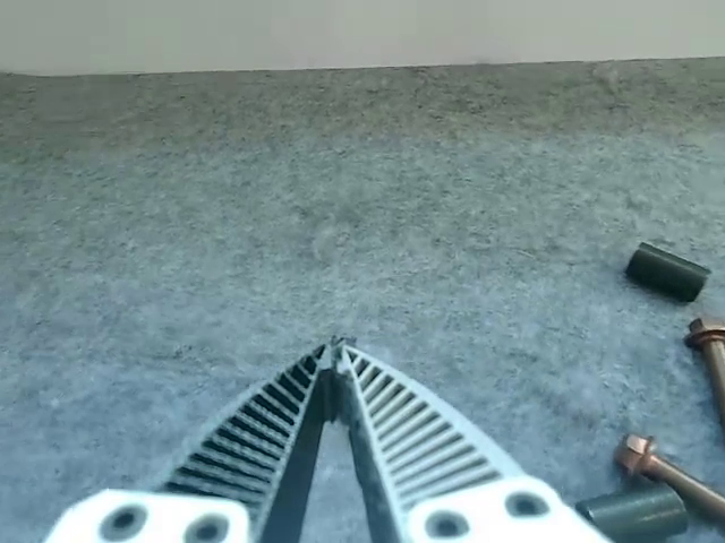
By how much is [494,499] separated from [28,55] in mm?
568

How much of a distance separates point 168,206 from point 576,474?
0.28 m

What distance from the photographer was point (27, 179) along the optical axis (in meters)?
0.38

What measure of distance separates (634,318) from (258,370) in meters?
0.19

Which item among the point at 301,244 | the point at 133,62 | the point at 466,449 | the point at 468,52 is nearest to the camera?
the point at 466,449

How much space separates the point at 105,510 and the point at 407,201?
27.1cm

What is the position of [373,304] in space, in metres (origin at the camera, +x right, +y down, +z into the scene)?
(0.006, 0.018, 0.273)

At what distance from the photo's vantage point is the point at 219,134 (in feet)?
1.29

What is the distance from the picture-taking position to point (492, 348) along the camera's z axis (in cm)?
24.9

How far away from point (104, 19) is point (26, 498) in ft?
1.28

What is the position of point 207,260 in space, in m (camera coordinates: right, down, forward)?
(-0.092, -0.006, 0.306)

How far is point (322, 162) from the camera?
0.36 metres

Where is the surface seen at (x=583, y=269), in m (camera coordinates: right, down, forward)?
(0.120, -0.001, 0.277)

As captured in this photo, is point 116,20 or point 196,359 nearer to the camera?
point 196,359

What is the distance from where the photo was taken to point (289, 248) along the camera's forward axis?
1.004 feet

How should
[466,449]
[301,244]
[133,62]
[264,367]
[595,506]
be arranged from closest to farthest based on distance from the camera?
[466,449] < [595,506] < [264,367] < [301,244] < [133,62]

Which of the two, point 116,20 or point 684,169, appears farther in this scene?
point 116,20

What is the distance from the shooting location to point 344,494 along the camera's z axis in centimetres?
21.1

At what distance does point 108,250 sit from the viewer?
0.32 m

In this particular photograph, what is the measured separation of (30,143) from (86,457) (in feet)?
0.96

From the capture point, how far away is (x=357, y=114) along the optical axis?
1.297 ft

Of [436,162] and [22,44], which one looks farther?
[22,44]

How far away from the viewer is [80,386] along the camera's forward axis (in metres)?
0.26
